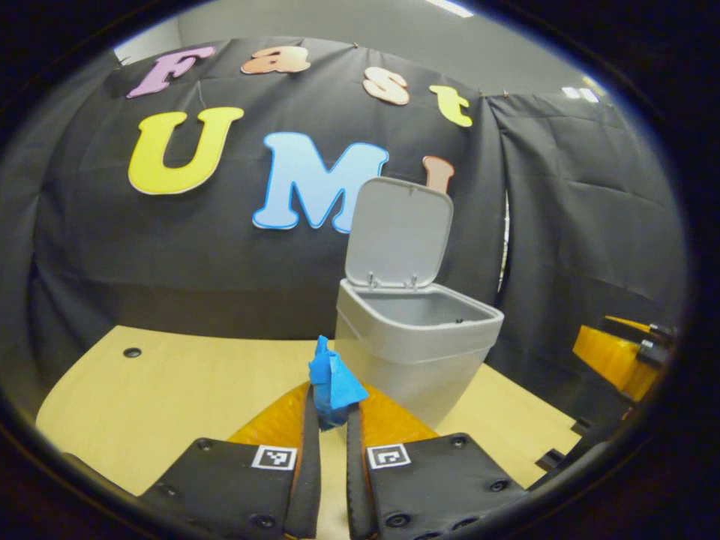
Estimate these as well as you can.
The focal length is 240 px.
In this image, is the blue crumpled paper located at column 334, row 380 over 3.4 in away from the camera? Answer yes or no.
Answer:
yes
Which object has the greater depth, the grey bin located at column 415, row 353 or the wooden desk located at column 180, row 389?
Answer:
The farther one is the wooden desk.
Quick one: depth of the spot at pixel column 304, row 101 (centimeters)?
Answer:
The spot at pixel column 304, row 101 sits about 60.4 cm away.
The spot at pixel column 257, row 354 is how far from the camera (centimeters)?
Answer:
About 58.9 cm.
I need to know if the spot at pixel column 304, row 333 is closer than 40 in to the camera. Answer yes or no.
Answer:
yes
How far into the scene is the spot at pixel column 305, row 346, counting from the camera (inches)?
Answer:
Close to 27.0 in.
